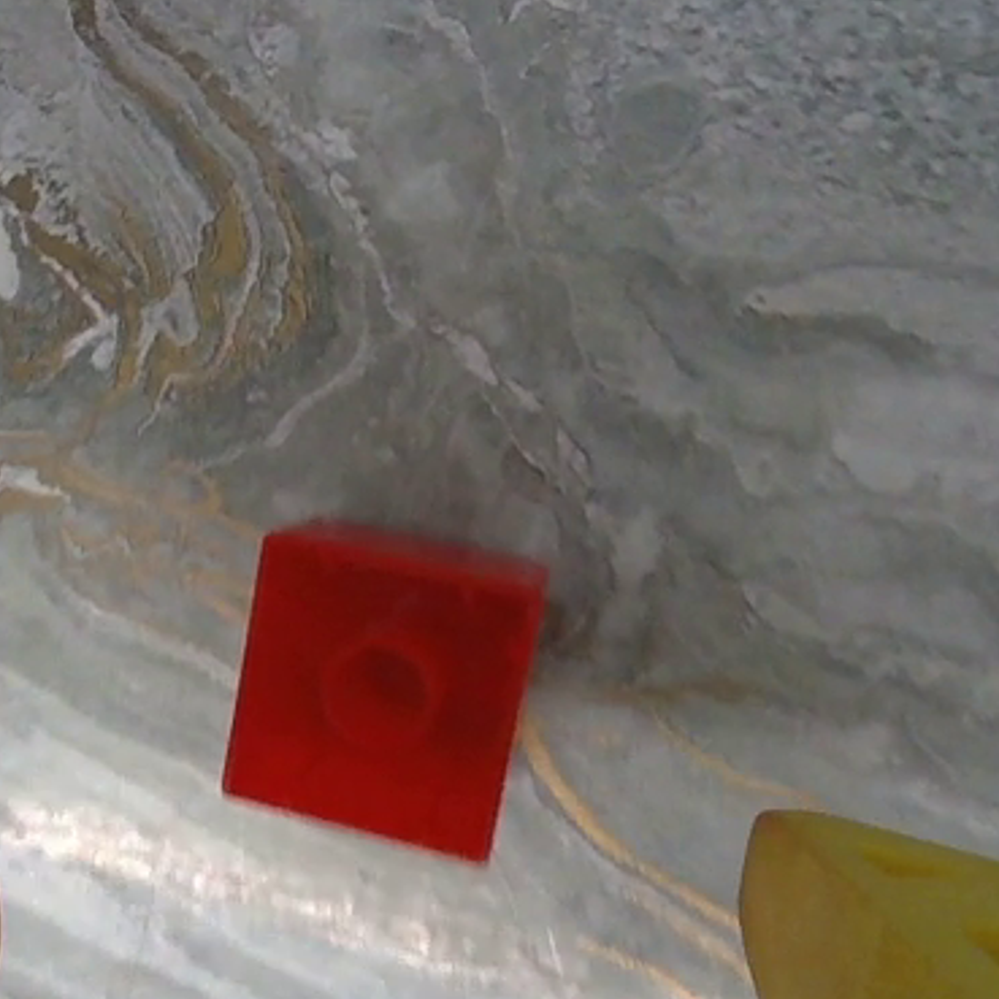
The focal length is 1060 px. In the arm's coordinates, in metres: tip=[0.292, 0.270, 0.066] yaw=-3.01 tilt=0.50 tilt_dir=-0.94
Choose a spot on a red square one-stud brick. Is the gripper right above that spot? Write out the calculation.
Red square one-stud brick: pixel (388, 689)
Where the gripper would land: (425, 788)
Offset right in the picture ≈ -0.005 m
Offset up in the picture ≈ 0.011 m
Picture right, in the arm's axes = (cos(yaw), sin(yaw)) = (cos(-3.01), sin(-3.01)) = (-0.991, -0.131)
Picture up, in the arm's axes = (-sin(yaw), cos(yaw)) = (0.131, -0.991)
Move = offset right * picture right + offset up * picture up = -0.005 * (-0.991, -0.131) + 0.011 * (0.131, -0.991) = (0.006, -0.010) m
Goal = tip + move = (0.292, 0.270) + (0.006, -0.010) = (0.298, 0.260) m
Length of the move = sqrt(0.006^2 + (-0.010)^2) = 0.012 m
Lined up (within 0.02 m)? 0.012 < 0.02, so yes
